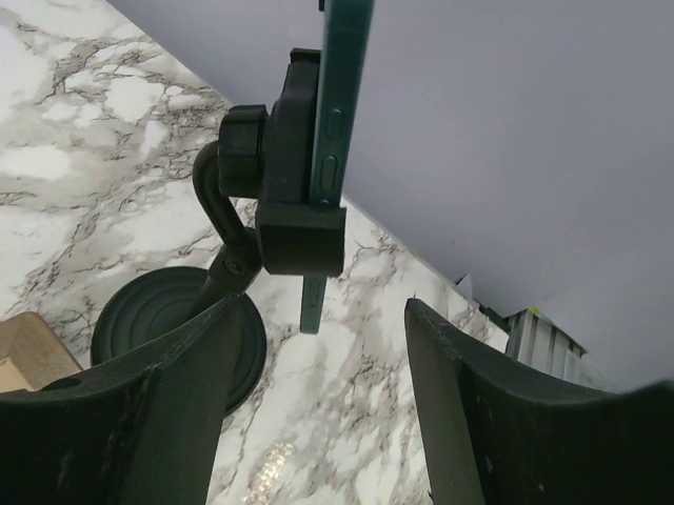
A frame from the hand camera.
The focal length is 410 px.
> If the phone and the black knob were accidentally swapped, on which side of the black knob would the phone then be, right or left?
Options: right | left
left
> Suppose someone insists the black knob is not closer to the camera than the phone. Are they wrong or right?
Options: wrong | right
right
> If the photo were rotated 180 degrees, would the phone be to the left or right of the black knob?
Options: left | right
left
> Which of the phone or the black knob could a straight wire from the camera reach only using the longer length?
Options: the black knob | the phone
the black knob
